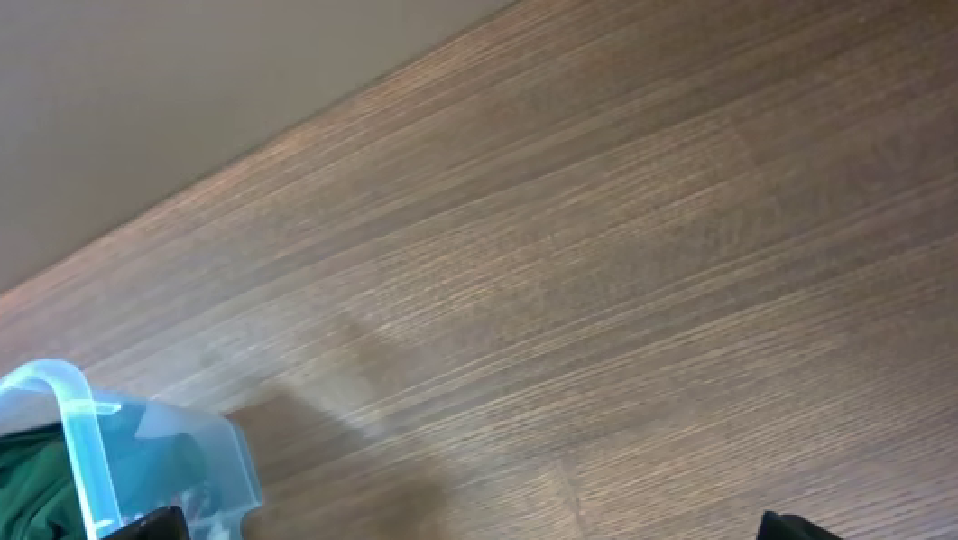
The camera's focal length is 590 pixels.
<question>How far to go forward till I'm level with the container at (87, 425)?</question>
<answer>7.9 cm</answer>
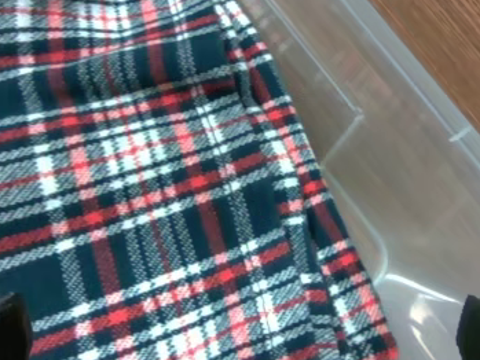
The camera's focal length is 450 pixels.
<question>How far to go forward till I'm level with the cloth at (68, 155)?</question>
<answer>7.7 cm</answer>
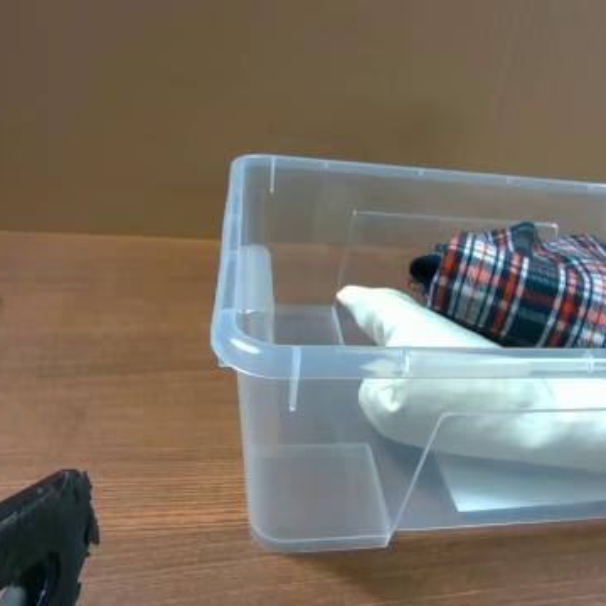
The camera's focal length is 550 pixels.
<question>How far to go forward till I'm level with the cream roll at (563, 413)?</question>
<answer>11.7 cm</answer>
